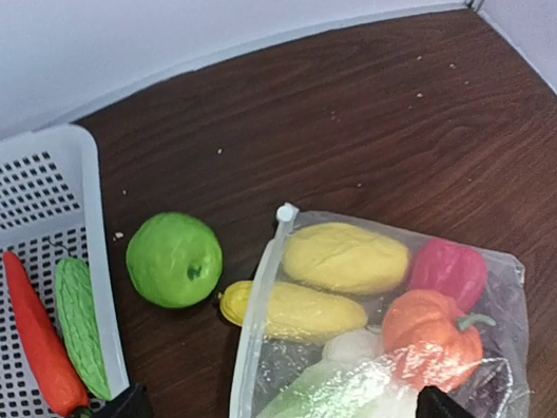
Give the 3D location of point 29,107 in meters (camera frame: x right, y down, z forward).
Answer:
(-0.310, -0.130, 0.356)

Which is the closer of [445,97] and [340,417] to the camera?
[340,417]

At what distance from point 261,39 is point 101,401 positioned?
18.83 inches

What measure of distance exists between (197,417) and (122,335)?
0.331 feet

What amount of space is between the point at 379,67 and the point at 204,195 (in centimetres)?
30.6

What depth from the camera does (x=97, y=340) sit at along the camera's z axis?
24.3cm

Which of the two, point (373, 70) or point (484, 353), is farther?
point (373, 70)

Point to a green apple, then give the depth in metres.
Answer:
[174,260], 0.255 metres

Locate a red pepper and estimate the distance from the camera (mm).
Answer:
(448, 269), 272 mm

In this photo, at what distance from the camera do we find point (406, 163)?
0.39 meters

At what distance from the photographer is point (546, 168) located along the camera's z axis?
0.42 m

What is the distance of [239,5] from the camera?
0.41 metres

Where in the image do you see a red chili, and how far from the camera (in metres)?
[39,336], 0.242 metres

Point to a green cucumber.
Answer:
(79, 325)

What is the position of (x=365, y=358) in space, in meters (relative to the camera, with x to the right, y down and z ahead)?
(0.062, 0.105, 0.231)

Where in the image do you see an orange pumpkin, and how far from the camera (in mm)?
(429, 336), 204 mm

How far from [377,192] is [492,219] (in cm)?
15.2

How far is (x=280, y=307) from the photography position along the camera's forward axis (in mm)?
263

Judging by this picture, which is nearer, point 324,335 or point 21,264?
point 324,335

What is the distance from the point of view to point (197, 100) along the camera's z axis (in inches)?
16.07

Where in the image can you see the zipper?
(247,367)

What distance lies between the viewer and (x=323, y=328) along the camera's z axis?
263mm

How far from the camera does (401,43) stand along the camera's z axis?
0.49 metres
